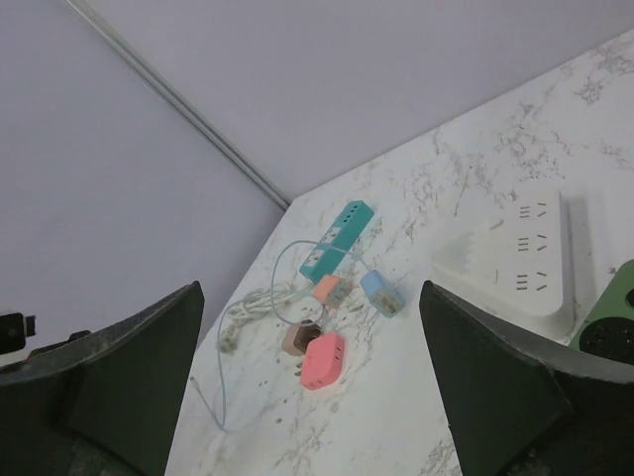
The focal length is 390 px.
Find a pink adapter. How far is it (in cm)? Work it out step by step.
Pixel: (324, 352)
Edges: (318, 388), (326, 334)
Size in pixels = √((326 - 318)² + (388 - 334)²) = 55 px
Actual size ≈ 6.6 cm
Depth = focal length · actual size / size in pixels = 390 · 6.6 / 55 = 46.8 cm
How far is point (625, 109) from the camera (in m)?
0.402
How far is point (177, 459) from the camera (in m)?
0.584
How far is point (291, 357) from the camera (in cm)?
54.7
